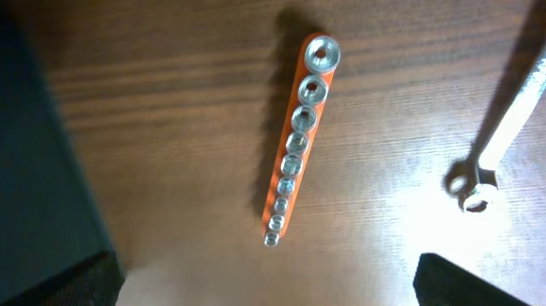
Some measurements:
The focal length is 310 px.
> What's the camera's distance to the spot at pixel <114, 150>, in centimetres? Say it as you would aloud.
nineteen centimetres
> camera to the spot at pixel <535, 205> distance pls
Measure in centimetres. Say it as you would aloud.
nineteen centimetres
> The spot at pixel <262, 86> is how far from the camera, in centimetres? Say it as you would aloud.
seventeen centimetres
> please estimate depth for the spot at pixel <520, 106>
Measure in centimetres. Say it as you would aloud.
sixteen centimetres
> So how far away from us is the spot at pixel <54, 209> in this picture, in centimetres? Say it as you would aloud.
seventeen centimetres
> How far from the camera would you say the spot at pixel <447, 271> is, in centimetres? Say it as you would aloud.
eight centimetres
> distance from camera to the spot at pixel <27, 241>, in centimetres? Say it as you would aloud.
fifteen centimetres
